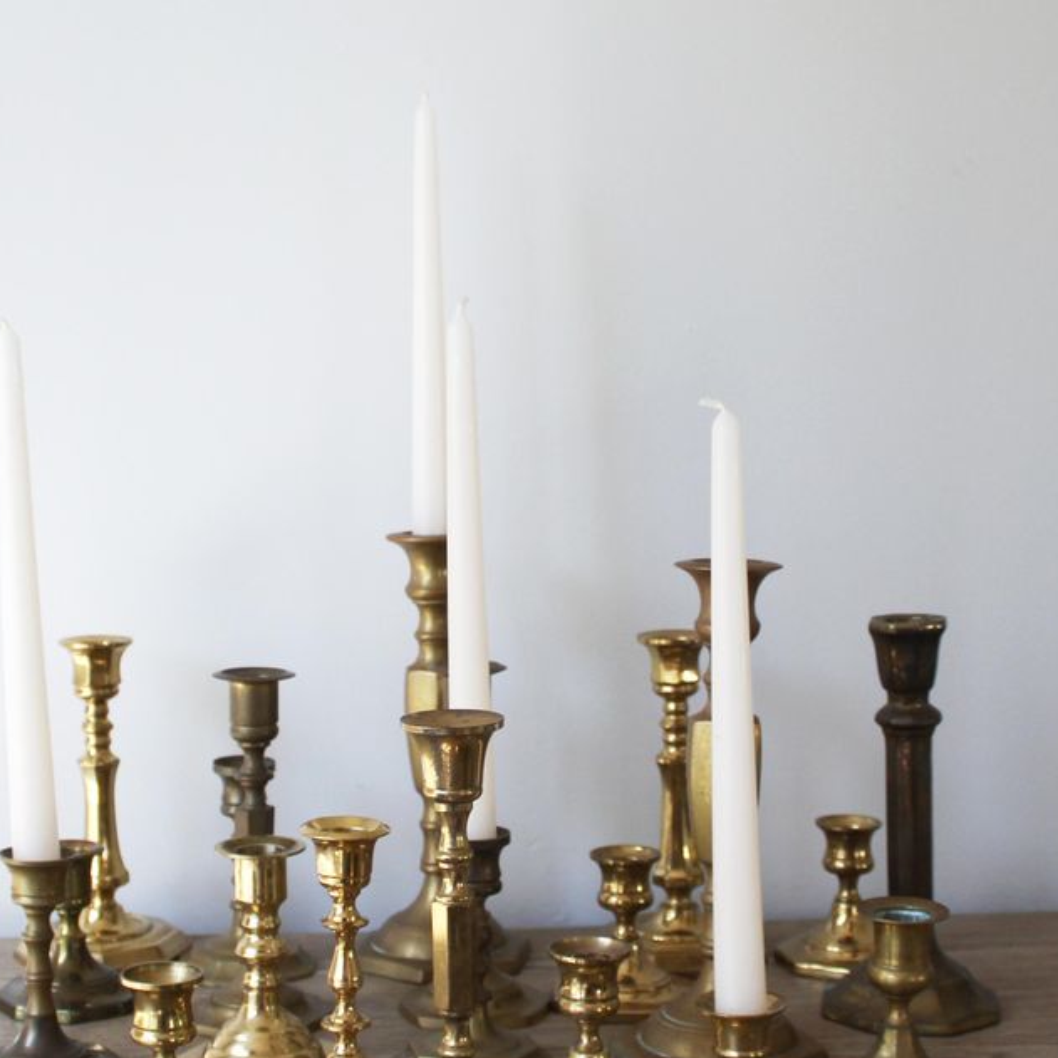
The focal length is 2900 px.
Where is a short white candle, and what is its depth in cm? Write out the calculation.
Position in the image: (733, 740)
Opposite edges: (723, 408), (743, 1011)
Size in the image = √((743 − 723)² + (1011 − 408)²) = 603 px
Real size ≈ 24.7 cm
Depth = focal length × real size / size in the image = 2900 × 24.7 / 603 = 118.8 cm
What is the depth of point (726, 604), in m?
1.174
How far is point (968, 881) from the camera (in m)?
1.618
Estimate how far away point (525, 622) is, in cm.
157.1
